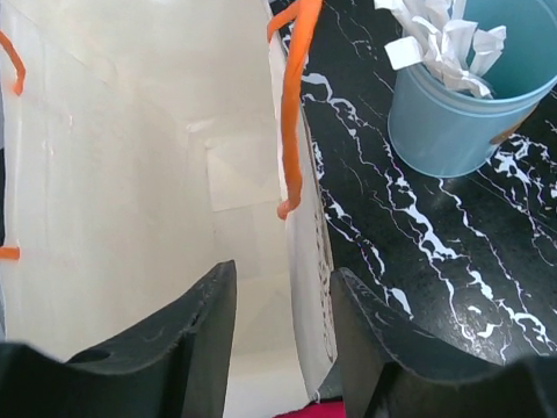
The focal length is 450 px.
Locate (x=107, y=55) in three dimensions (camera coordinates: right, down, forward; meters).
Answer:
(-0.101, -0.091, 0.271)

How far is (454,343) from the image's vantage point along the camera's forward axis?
0.389 meters

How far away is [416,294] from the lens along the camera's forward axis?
0.403m

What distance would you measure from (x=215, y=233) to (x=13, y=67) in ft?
0.819

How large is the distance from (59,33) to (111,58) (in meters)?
0.045

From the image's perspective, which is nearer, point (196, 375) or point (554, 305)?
point (196, 375)

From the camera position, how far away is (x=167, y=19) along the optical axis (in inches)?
10.40

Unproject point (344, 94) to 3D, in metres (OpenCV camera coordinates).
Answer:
(0.066, -0.115, 0.458)

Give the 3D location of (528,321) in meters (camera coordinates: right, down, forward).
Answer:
(0.218, 0.098, 0.383)

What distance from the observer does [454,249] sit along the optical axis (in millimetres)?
407

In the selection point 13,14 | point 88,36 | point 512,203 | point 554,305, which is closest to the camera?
point 13,14

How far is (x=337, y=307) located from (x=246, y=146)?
0.313 m

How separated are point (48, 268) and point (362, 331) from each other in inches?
6.63

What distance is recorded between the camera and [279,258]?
1.379 feet

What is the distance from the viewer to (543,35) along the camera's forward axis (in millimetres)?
305

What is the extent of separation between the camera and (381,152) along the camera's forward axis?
438 mm

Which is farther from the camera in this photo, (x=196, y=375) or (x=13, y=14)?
(x=13, y=14)

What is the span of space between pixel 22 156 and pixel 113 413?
18.5cm

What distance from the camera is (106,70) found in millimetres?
273

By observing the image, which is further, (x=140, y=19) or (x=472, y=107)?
(x=472, y=107)

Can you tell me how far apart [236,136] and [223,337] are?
328 millimetres

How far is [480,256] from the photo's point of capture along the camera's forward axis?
401 mm

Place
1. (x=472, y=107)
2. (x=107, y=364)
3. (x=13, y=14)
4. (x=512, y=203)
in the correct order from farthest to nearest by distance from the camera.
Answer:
(x=512, y=203) → (x=472, y=107) → (x=13, y=14) → (x=107, y=364)
